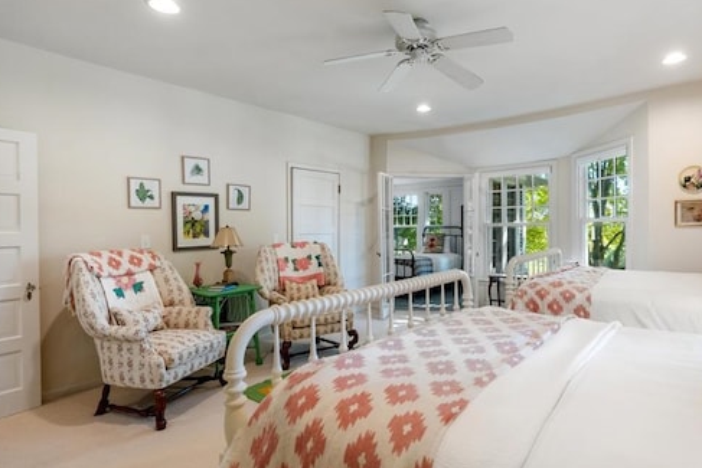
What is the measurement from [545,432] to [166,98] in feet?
12.4

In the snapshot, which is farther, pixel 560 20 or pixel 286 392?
pixel 560 20

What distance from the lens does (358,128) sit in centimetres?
534

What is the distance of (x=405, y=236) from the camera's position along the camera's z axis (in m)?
8.47

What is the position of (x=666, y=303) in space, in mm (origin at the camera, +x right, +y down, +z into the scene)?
(1877, 411, 2423)

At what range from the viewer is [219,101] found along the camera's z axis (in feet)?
13.7

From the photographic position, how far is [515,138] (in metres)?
4.89

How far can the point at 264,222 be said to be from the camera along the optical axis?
4.58 m

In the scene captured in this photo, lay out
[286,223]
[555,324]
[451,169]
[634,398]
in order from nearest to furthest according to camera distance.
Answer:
[634,398], [555,324], [286,223], [451,169]

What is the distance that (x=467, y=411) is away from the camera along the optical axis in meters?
1.15

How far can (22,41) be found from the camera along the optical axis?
3.07 meters

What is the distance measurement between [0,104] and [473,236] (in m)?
4.68

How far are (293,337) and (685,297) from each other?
274 cm

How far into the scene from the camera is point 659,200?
3.63 m

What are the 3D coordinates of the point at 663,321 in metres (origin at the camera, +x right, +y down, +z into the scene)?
(1.85, 0.52, 2.41)

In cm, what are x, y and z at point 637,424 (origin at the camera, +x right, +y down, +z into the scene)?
(75, 50, 108)

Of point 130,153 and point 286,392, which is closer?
point 286,392

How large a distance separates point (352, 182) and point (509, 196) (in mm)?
2113

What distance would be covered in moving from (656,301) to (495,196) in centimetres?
346

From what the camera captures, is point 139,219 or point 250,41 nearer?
point 250,41

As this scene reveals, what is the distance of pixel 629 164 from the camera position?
13.0 feet

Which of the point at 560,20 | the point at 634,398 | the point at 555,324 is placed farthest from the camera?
the point at 560,20

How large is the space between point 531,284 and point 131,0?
305cm
